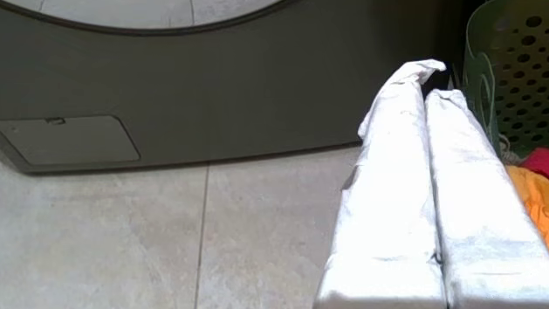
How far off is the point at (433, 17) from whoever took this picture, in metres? 0.664 m.
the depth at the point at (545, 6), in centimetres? 60.5 cm.
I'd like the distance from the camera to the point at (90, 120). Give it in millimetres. 785 mm.
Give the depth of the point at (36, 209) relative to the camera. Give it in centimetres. 88.4 cm.
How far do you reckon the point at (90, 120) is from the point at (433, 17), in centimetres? 46.0 cm.
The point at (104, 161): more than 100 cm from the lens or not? No.
